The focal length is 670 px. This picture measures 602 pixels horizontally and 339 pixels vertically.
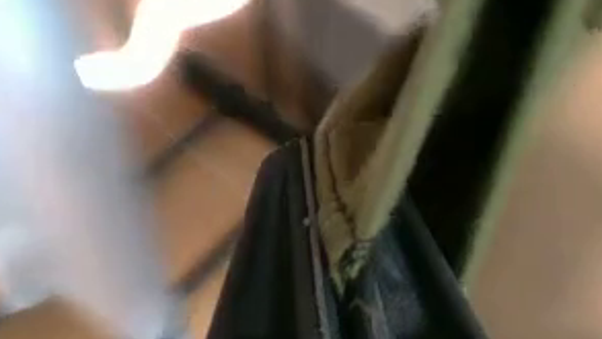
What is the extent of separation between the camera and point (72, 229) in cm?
39.6

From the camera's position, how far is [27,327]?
80.6cm

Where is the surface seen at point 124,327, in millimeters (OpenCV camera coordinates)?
(-123, 109, 457)

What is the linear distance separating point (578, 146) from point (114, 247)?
2.312 ft

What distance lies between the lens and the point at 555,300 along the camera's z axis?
805 mm

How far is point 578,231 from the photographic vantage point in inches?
33.36

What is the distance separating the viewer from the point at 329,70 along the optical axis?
75.0 centimetres

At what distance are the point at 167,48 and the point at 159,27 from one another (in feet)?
0.16

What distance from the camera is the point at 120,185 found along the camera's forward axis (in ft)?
1.22

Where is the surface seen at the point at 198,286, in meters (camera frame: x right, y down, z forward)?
(-0.134, 0.150, 0.860)

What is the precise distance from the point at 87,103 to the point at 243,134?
0.67 metres

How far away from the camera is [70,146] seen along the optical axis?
335mm

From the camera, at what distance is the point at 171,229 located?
914 mm

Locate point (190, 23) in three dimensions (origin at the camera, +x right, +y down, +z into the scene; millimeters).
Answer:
(-177, -232, 1062)

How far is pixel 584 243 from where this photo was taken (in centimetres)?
83.9
